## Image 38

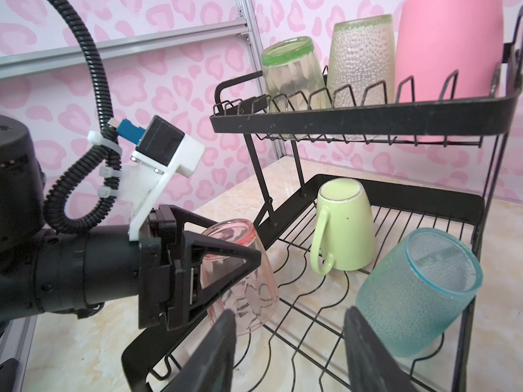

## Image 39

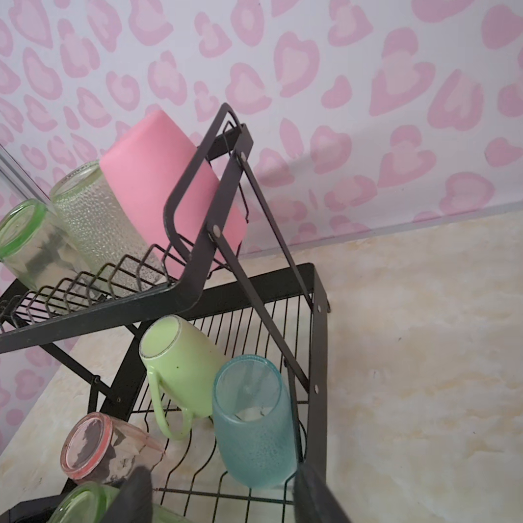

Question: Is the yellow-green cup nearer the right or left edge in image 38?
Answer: Right

